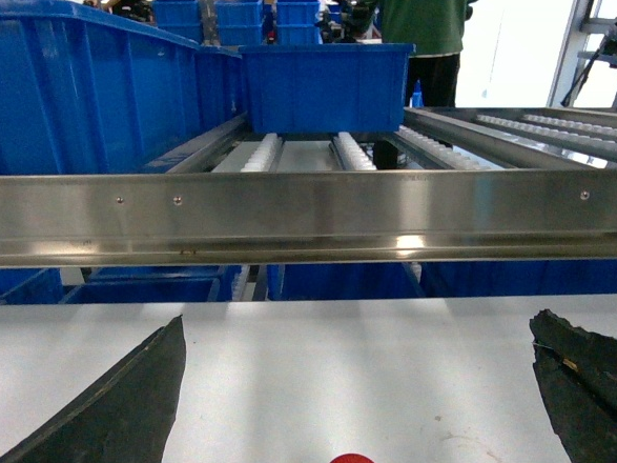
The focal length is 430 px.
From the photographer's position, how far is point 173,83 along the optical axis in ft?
2.20

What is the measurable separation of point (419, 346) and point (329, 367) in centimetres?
10.1

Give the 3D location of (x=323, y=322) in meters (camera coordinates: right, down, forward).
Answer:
(0.017, 0.104, 0.481)

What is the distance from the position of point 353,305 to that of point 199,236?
7.88 inches

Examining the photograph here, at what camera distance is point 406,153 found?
0.86 metres

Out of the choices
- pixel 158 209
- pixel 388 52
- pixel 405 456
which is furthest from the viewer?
pixel 388 52

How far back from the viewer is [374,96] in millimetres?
884

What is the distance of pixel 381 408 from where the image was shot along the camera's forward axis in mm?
376

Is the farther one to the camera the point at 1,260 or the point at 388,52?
the point at 388,52

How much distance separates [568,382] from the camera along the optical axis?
0.09 m

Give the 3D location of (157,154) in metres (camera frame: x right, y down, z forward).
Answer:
(-0.211, -0.108, 0.602)

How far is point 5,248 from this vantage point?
1.418 feet

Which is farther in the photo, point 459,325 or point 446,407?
point 459,325

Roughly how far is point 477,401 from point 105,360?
370mm

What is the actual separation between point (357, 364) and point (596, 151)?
65.2cm

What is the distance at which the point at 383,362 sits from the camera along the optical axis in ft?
1.40

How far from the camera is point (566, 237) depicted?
0.44m

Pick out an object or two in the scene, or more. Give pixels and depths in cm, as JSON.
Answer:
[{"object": "roller shelf", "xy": [79, 91], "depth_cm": 40.3}]
